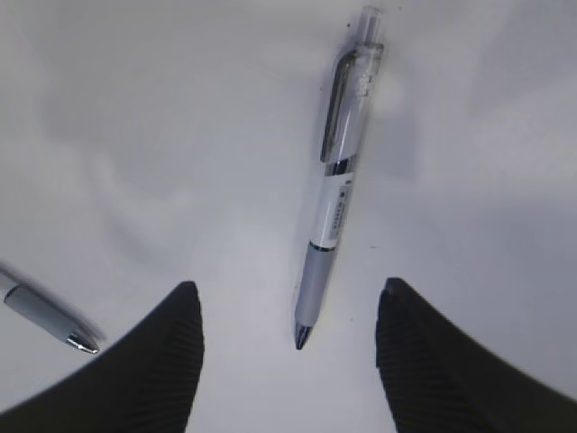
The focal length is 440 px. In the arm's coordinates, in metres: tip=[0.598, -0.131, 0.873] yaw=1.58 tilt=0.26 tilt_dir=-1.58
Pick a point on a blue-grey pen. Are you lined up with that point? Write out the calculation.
Blue-grey pen: pixel (21, 297)
Where the gripper would land: (324, 197)
Offset right in the picture ≈ -0.159 m
Offset up in the picture ≈ -0.073 m
Picture right, in the arm's axes = (cos(yaw), sin(yaw)) = (cos(1.58), sin(1.58)) = (-0.009, 1.000)
Picture up, in the arm's axes = (-sin(yaw), cos(yaw)) = (-1.000, -0.009)
Move = offset right × picture right + offset up × picture up = -0.159 × (-0.009, 1.000) + (-0.073) × (-1.000, -0.009) = (0.074, -0.158) m
Goal = tip + move = (0.598, -0.131) + (0.074, -0.158) = (0.672, -0.289) m
Length of the move = √(0.074² + (-0.158)²) = 0.174 m
Lined up (within 0.02 m)? 0.174 ≥ 0.02, so no
